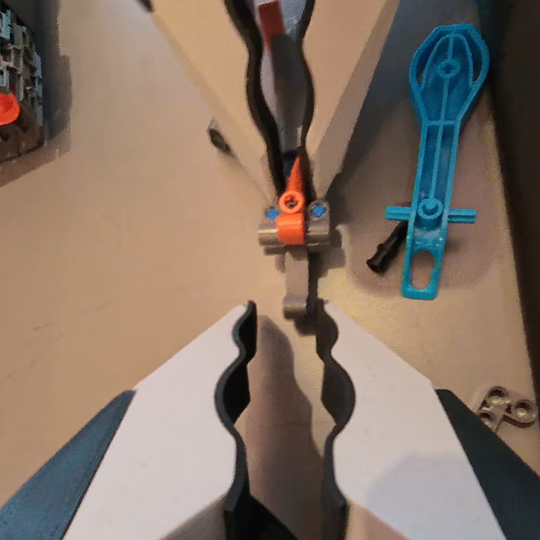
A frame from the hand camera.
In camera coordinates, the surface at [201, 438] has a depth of 8 cm.
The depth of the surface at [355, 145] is 17 cm.
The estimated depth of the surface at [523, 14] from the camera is 15 cm.
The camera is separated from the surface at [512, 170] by 14 cm.
